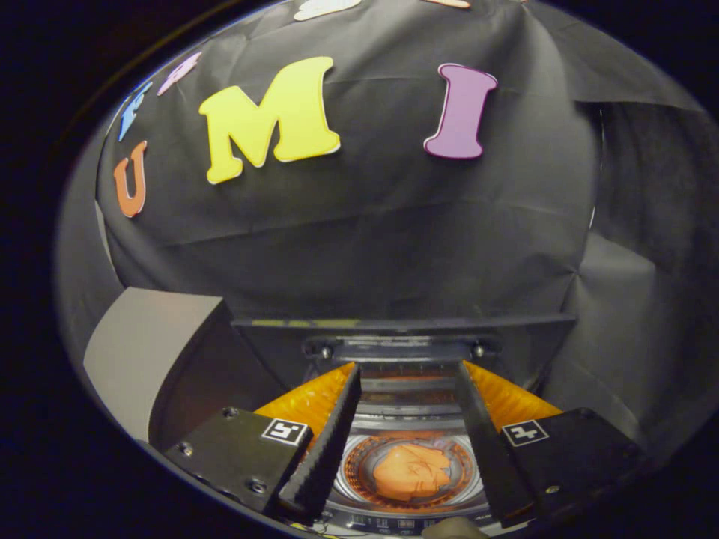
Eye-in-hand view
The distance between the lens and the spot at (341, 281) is 0.580 m.
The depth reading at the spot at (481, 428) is 0.067 m.
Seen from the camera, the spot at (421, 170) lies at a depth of 0.417 m.
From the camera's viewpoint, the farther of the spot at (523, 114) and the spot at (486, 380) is the spot at (523, 114).
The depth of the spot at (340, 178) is 0.450 m.
